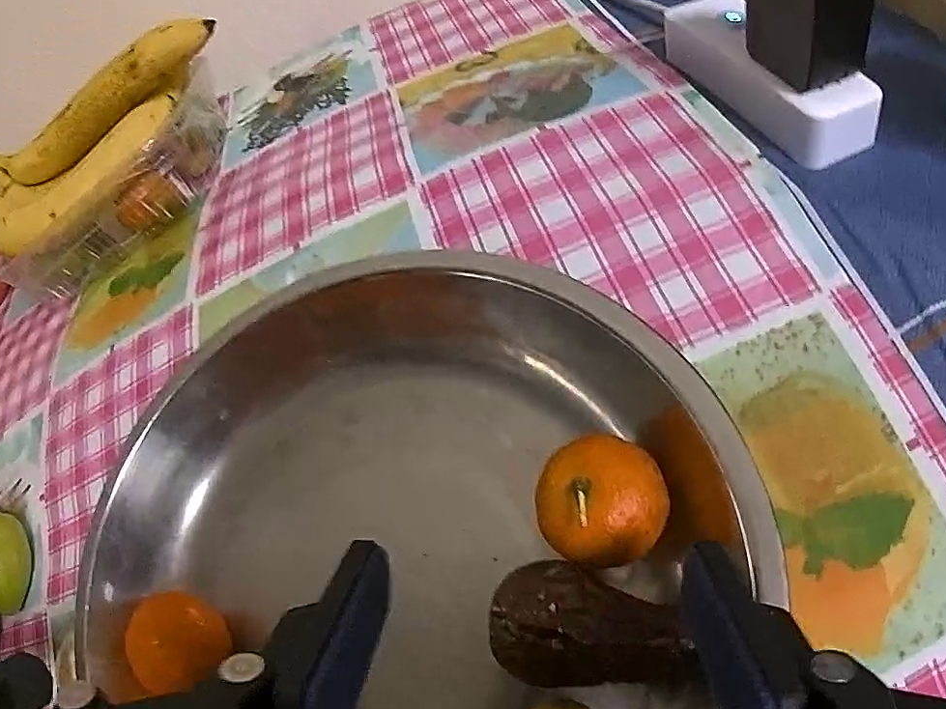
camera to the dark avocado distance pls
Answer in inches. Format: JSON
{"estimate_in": 5.3}
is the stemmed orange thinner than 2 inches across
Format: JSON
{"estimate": true}
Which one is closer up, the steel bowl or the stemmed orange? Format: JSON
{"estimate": "stemmed orange"}
